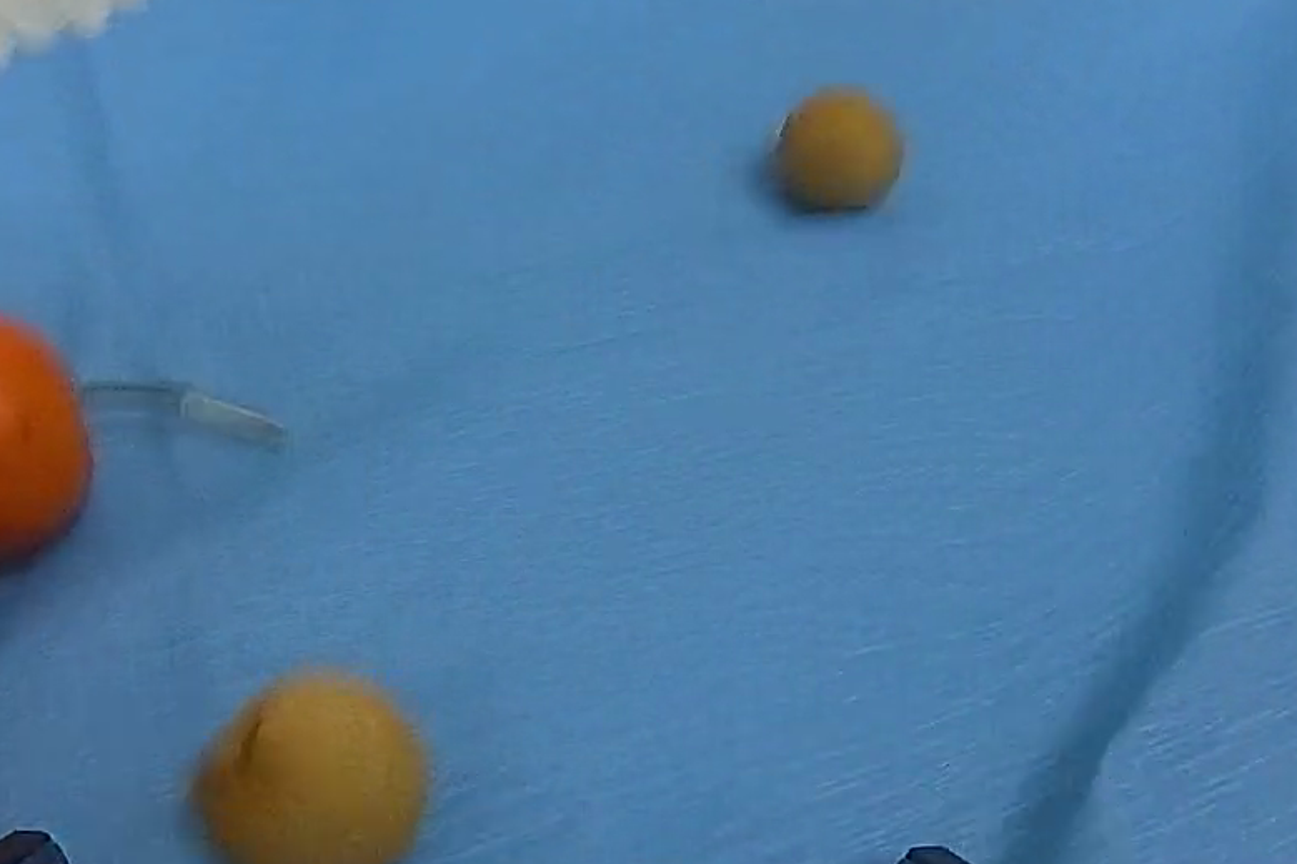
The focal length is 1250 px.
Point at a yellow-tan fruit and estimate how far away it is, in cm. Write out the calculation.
Location: (310, 781)
Opposite edges: (223, 862), (405, 716)
Apparent span = √((405 − 223)² + (862 − 716)²) = 233 px
Physical span ≈ 2.7 cm
Depth = focal length × physical span ÷ apparent span = 1250 × 2.7 ÷ 233 = 14.5 cm
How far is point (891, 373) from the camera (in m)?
0.203
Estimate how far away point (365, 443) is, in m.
0.190
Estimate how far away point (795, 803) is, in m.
0.150
